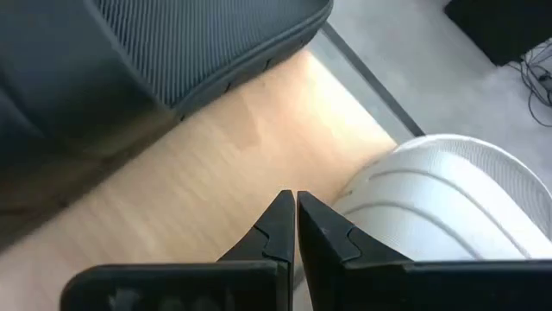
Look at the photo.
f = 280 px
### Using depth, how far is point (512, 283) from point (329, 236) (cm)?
Going straight from point (512, 283) to point (329, 236) covers 3.7 centimeters.

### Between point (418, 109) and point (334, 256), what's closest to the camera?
In this photo, of point (418, 109) and point (334, 256), the one closer to the camera is point (334, 256).

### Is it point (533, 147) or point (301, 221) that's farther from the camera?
Seen from the camera, of point (533, 147) and point (301, 221) the further one is point (533, 147).

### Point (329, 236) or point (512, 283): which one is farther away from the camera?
Checking point (329, 236) against point (512, 283), the farther from the camera turns out to be point (329, 236).

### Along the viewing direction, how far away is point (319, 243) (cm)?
Seen from the camera, point (319, 243) lies at a depth of 7.2 centimeters.

